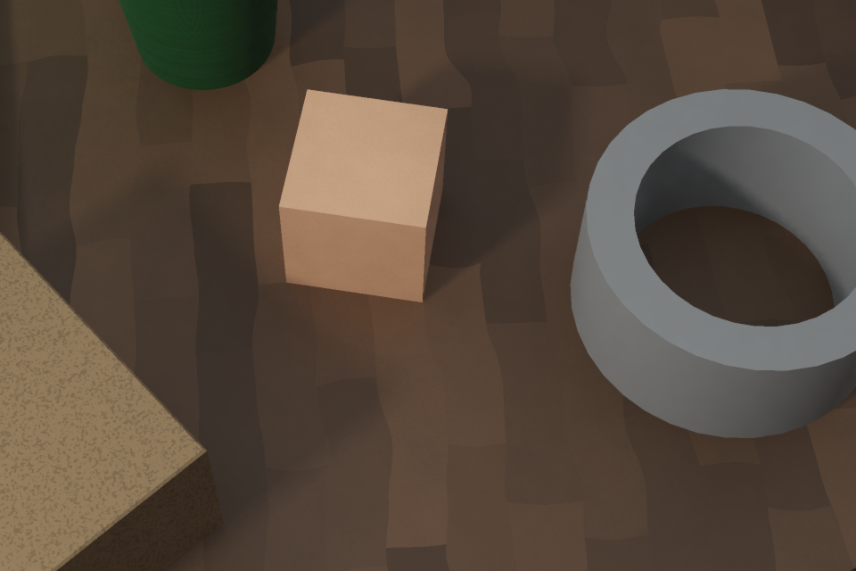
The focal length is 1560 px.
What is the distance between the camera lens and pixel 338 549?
49.0cm

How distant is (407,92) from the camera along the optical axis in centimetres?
58.1

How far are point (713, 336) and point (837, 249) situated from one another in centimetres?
8.1

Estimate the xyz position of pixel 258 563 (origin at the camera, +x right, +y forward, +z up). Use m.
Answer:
(-0.053, 0.486, -0.086)

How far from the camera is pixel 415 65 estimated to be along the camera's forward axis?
58.8 cm

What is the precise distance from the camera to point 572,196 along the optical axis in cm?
55.9

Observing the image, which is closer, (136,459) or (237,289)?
(136,459)

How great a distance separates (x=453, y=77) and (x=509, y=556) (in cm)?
18.9

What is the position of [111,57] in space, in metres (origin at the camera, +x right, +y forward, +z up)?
(-0.118, 0.586, 0.085)

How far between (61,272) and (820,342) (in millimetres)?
254

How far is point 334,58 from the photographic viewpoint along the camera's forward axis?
588 mm

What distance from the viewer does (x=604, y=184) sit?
504 mm

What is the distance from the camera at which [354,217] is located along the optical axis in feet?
1.627

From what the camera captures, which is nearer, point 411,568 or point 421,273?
point 411,568

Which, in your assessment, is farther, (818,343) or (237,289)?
(237,289)

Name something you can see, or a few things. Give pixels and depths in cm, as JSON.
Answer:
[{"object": "block", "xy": [363, 194], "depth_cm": 50.0}]

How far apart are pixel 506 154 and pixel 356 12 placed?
86mm

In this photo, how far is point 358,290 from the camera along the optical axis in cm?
53.5
